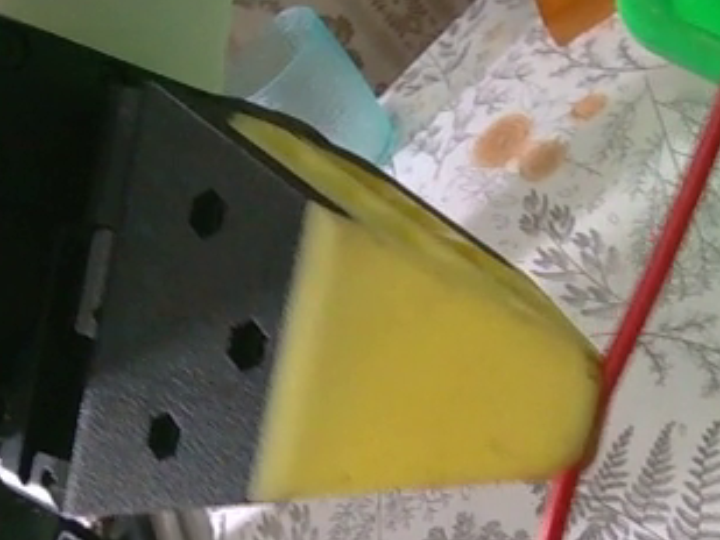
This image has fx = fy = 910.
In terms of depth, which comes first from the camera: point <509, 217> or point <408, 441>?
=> Point <408, 441>
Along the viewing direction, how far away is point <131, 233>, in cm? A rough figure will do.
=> 12 cm
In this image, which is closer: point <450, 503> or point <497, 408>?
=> Point <497, 408>
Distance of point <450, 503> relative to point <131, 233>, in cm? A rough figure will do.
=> 31 cm
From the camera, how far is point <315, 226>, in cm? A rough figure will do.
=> 10 cm
